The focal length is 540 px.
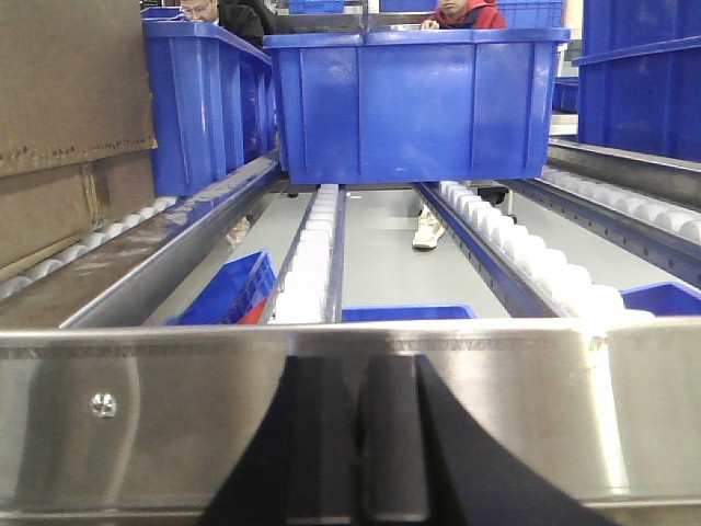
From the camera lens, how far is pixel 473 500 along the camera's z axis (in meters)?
0.07

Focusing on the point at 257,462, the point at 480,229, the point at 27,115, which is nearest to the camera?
the point at 257,462

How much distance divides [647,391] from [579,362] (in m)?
0.02

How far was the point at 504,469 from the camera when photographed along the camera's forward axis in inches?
2.93

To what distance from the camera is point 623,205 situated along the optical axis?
0.52 meters

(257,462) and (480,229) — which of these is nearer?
(257,462)

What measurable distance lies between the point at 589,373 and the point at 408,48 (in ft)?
1.74

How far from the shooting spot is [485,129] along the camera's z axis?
0.67 metres

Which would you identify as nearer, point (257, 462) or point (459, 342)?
point (257, 462)

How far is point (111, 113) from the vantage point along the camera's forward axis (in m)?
0.46

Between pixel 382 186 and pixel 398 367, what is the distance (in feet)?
2.04

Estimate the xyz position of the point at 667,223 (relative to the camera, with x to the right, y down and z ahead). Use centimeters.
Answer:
(25.6, -1.8, 44.0)

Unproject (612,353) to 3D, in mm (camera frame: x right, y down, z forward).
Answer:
(87, 36, 180)

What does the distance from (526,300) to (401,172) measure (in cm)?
39.0

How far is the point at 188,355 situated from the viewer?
0.592ft

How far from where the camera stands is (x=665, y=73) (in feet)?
2.49

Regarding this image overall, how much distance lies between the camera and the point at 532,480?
0.238 feet

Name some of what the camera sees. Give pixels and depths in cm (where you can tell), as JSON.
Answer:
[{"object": "roller lanes", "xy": [312, 252]}, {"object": "carton", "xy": [66, 132], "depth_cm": 39.2}, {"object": "shelf", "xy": [460, 203], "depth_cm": 57.1}, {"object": "steel rail", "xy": [548, 407], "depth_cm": 17.5}]
